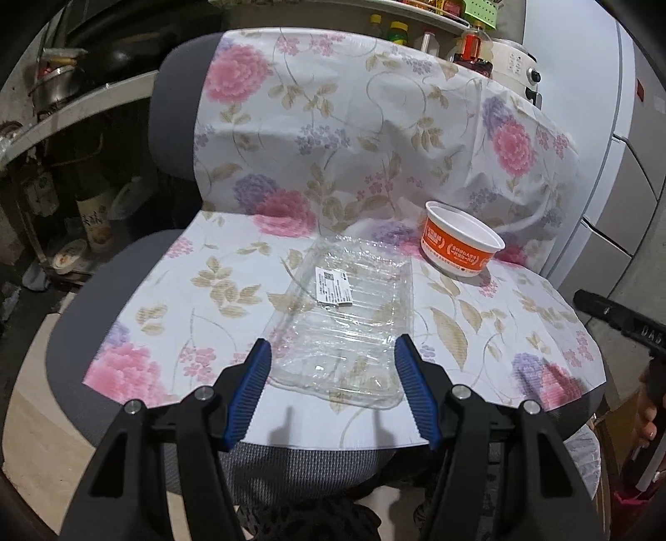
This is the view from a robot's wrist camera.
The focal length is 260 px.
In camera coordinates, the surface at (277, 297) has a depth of 11.3 in.
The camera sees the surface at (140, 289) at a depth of 10.0 in.
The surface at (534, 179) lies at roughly 14.3 in from the camera.
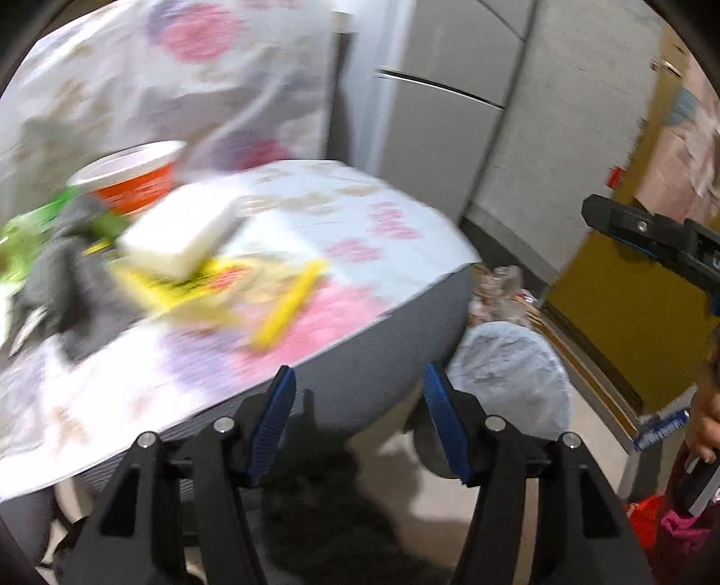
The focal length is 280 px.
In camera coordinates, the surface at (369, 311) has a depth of 7.5 in.
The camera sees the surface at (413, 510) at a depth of 18.6 in.
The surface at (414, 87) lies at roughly 16.0 in from the camera.
